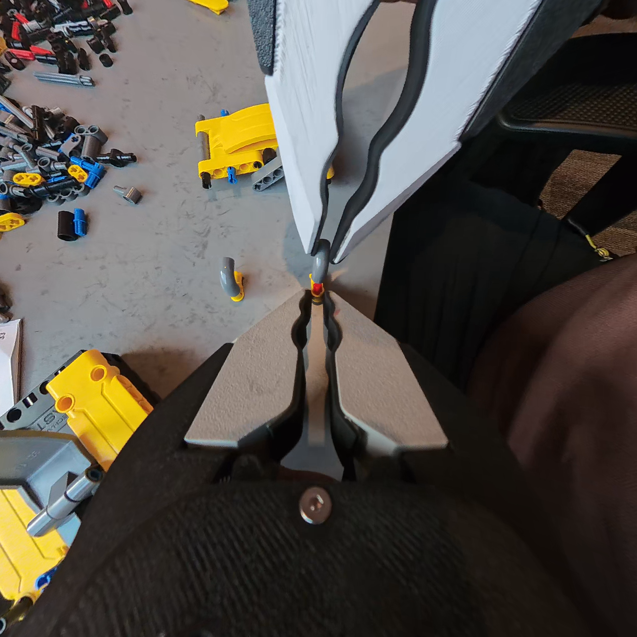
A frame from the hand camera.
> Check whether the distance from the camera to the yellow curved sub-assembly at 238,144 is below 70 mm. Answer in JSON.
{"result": false}
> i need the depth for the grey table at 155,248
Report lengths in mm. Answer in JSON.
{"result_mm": 162}
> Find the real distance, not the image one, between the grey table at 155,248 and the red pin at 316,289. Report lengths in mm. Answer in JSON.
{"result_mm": 104}
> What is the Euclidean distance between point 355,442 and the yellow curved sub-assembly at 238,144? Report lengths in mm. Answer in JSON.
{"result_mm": 168}
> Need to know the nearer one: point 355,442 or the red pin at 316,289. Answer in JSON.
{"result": "point 355,442"}
